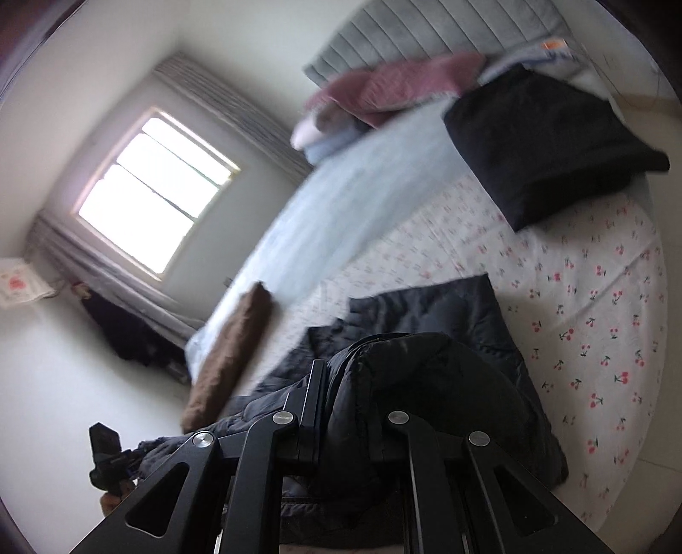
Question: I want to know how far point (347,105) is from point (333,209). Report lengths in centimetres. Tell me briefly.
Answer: It comes to 79 cm.

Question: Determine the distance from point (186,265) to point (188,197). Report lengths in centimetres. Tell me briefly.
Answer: Somewhere around 69 cm.

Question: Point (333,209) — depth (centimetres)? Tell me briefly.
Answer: Around 93 cm.

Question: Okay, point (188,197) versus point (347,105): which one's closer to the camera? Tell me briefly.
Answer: Looks like point (347,105).

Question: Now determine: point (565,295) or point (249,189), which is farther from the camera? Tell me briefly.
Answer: Point (249,189), it's more distant.

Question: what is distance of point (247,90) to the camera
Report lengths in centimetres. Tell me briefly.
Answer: It's about 198 cm away.

